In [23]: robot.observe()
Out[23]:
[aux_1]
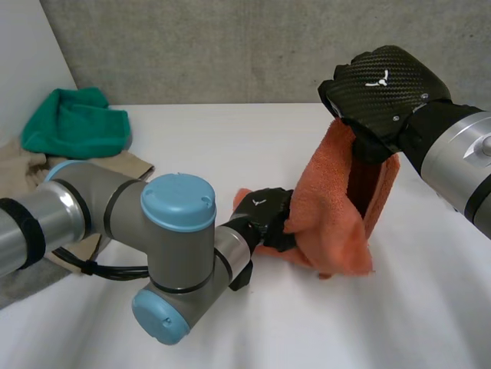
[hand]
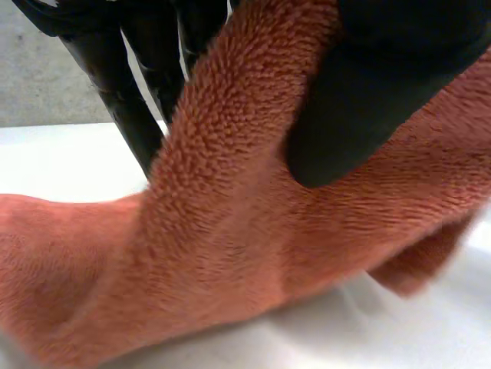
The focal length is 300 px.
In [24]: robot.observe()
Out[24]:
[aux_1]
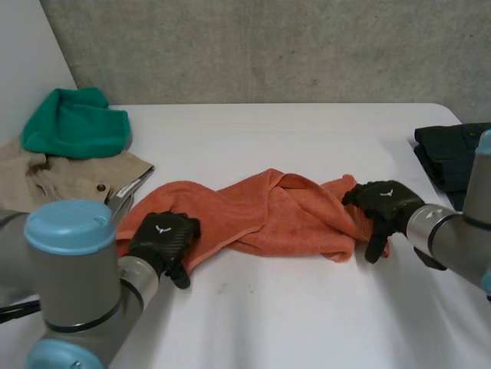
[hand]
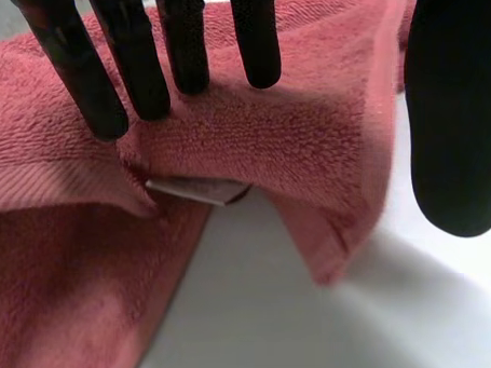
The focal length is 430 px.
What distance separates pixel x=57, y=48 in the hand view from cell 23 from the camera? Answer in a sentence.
Pixel x=57, y=48 in the hand view from cell 23 sits about 56 cm away.

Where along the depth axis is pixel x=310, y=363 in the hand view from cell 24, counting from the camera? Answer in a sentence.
It's about 21 cm away.

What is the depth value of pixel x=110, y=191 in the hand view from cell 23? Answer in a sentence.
Its depth is about 28 cm.

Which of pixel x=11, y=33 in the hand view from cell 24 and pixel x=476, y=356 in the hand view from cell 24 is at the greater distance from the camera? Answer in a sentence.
Pixel x=11, y=33 in the hand view from cell 24 is further.

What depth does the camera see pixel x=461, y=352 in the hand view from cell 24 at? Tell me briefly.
Around 20 cm.

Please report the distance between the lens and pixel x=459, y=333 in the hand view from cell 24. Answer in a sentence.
The depth is 21 cm.

